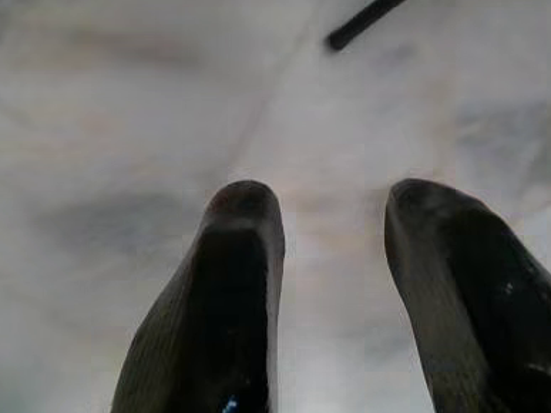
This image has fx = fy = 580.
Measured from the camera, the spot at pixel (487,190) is 70 centimetres away.
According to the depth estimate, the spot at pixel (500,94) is 74 centimetres from the camera.
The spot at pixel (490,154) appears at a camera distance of 71 centimetres.
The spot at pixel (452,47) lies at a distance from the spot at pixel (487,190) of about 20 centimetres.
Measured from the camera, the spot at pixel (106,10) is 74 centimetres away.
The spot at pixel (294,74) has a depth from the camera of 72 centimetres.
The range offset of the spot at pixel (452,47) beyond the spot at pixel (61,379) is 10 centimetres.
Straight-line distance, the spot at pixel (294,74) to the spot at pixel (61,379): 44 centimetres.
